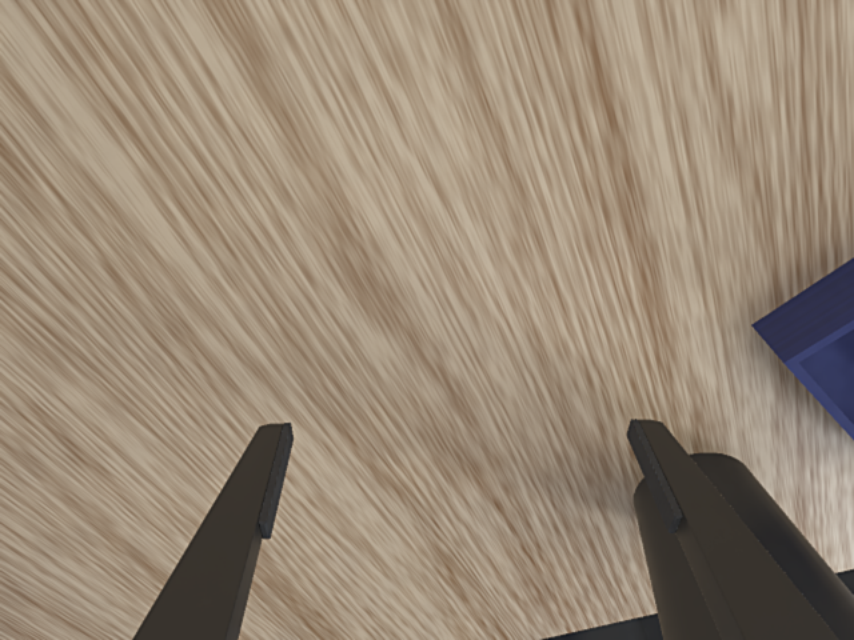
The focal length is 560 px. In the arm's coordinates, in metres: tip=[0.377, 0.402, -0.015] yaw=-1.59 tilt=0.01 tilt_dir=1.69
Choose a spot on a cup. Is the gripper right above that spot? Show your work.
Cup: pixel (771, 531)
Where the gripper would land: (450, 301)
Gap right in the image ≈ 0.124 m
Gap up in the image ≈ -0.077 m
Image right, in the arm's axes = (cos(yaw), sin(yaw)) = (cos(-1.59), sin(-1.59)) = (-0.019, -1.000)
Image up, in the arm's axes = (-sin(yaw), cos(yaw)) = (1.000, -0.019)
Move = gap right × image right + gap up × image up = 0.124 × (-0.019, -1.000) + (-0.077) × (1.000, -0.019) = (-0.079, -0.123) m
New position = tip + move = (0.377, 0.402) + (-0.079, -0.123) = (0.298, 0.279) m
Length of the move = √((-0.079)² + (-0.123)²) = 0.146 m
Lined up (within 0.02 m)? 0.146 ≥ 0.02, so no
